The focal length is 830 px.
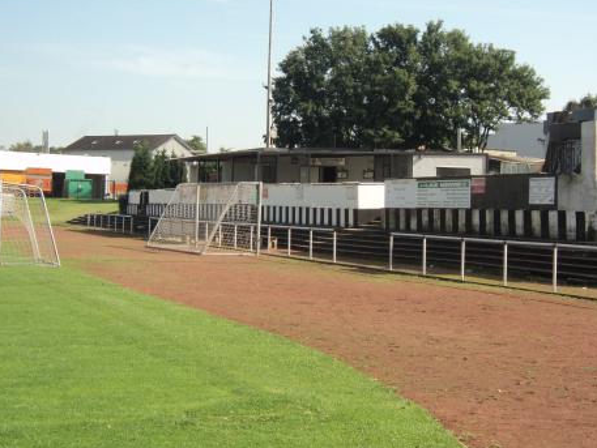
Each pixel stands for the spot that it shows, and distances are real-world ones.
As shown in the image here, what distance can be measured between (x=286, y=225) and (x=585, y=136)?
14751 mm

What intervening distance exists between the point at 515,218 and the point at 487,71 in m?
30.4

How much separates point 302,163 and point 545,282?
2209 centimetres

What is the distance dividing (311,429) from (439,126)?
1824 inches

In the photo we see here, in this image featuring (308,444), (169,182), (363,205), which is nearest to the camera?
(308,444)

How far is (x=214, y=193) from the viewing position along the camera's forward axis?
30.7m

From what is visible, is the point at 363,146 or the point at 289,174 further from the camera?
the point at 363,146

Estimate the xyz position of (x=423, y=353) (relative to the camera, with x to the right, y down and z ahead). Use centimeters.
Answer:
(151, 156, 996)

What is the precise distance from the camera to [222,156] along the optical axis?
45.0 meters

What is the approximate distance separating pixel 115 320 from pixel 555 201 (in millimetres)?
14267

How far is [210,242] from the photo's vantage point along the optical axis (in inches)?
1190

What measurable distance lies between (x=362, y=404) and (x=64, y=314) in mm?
5787

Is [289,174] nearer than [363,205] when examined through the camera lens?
No

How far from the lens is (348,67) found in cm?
5471

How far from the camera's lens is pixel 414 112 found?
1991 inches

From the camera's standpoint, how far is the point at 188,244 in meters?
31.1

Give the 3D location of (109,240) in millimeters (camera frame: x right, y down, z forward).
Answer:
(-8149, 724, 35864)

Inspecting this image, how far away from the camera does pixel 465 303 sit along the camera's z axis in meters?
15.2

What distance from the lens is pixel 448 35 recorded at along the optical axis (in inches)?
2065

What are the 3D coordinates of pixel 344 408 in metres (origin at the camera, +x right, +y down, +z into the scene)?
(0.38, 1.53, 6.90)

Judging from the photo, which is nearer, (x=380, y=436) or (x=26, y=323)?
(x=380, y=436)

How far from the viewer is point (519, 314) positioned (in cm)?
1387

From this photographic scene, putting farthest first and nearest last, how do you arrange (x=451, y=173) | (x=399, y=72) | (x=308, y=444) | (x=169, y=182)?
(x=169, y=182) > (x=399, y=72) > (x=451, y=173) > (x=308, y=444)
